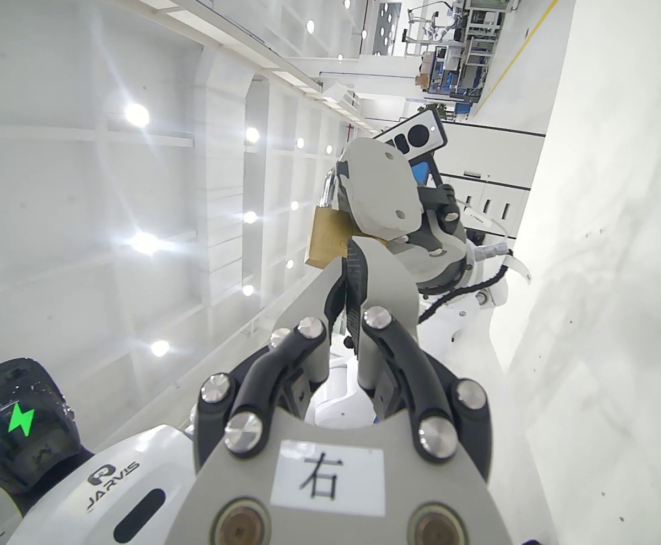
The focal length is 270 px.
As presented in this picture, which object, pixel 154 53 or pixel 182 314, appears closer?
pixel 154 53

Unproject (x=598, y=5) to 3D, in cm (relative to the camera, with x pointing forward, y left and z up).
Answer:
(26.3, -35.0, 34.5)

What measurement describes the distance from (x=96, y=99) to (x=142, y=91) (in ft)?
1.565

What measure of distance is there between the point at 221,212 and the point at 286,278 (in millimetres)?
2483

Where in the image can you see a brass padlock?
(327, 241)

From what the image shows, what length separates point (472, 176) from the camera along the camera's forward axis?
5.585 ft

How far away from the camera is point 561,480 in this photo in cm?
24.1

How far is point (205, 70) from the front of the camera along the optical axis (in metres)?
2.927

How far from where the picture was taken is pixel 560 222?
0.334m

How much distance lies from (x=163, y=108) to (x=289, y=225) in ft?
10.132

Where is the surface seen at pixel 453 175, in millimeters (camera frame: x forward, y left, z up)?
(1736, -853, 667)

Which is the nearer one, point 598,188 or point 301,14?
point 598,188

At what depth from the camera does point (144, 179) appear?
9.548 ft

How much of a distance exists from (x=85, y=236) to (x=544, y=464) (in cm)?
364.1

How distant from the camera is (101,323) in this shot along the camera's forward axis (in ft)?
9.619

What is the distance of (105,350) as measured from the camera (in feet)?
10.017

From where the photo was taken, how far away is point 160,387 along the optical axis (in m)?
3.914

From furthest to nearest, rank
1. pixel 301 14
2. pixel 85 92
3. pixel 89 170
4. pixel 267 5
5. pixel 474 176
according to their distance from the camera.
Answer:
pixel 301 14, pixel 267 5, pixel 89 170, pixel 85 92, pixel 474 176
